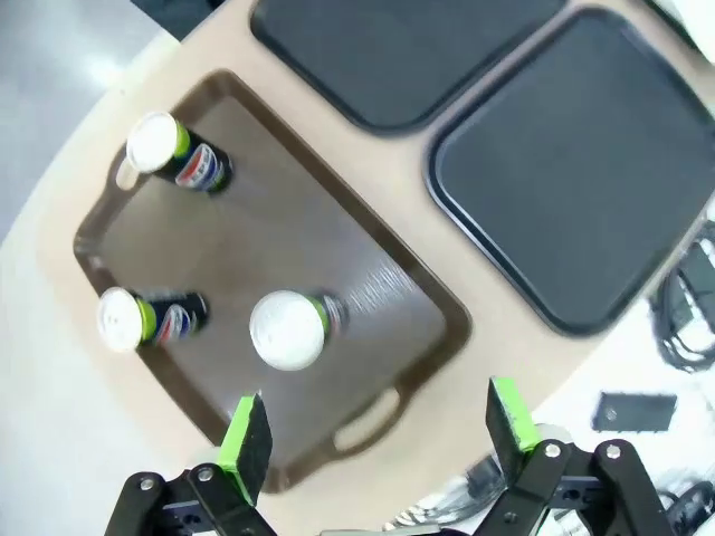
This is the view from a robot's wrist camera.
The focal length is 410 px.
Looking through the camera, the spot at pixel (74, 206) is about 43.0cm away.
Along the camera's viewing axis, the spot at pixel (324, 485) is 39.6cm out.
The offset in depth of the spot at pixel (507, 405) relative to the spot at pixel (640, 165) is -23.7cm.
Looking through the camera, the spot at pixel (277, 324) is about 26.9cm away.
